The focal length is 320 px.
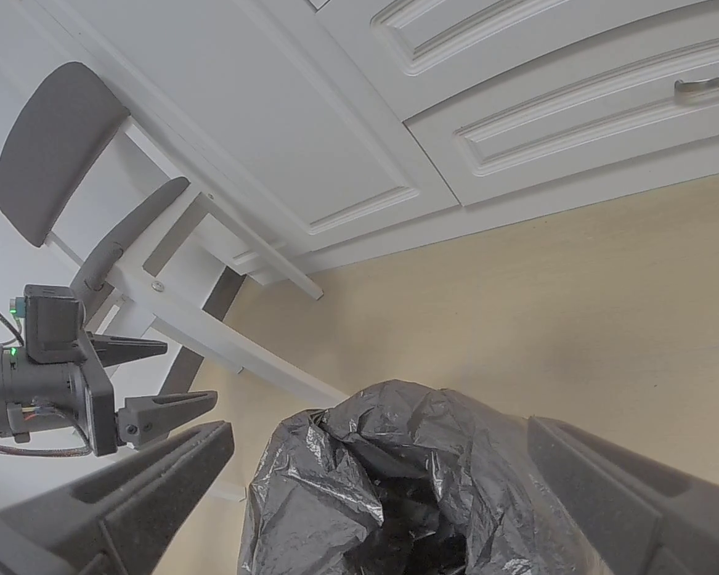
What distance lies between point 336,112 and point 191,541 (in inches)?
37.05

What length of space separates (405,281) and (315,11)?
483 mm

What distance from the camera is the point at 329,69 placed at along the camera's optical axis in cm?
37.4

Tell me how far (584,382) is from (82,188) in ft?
4.333

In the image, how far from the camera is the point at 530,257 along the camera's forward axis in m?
0.466

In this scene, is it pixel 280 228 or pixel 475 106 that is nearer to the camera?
pixel 475 106

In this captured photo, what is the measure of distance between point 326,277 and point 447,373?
0.473 metres

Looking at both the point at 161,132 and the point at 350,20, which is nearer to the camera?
the point at 350,20

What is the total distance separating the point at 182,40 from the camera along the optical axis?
37.4 centimetres

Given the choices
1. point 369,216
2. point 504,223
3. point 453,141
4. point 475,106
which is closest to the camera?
point 475,106

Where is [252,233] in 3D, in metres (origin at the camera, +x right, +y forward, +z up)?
(-0.235, 0.681, 0.117)

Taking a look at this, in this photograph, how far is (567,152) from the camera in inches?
14.27

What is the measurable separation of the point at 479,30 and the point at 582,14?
0.113 metres

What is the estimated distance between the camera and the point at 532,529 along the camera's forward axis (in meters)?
0.104

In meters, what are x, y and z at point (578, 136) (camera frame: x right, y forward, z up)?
(0.288, 0.339, 0.195)

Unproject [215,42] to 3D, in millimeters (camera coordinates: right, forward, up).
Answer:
(-216, 369, 354)

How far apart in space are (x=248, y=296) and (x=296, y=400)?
0.602 metres

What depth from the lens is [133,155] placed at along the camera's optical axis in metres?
0.657

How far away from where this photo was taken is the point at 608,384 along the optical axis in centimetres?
29.9

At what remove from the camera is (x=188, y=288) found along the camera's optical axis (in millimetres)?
1112

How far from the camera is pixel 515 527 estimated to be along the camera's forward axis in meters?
0.108

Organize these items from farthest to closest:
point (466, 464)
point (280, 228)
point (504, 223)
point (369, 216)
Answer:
point (280, 228) → point (369, 216) → point (504, 223) → point (466, 464)

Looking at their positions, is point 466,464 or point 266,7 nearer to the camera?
point 466,464
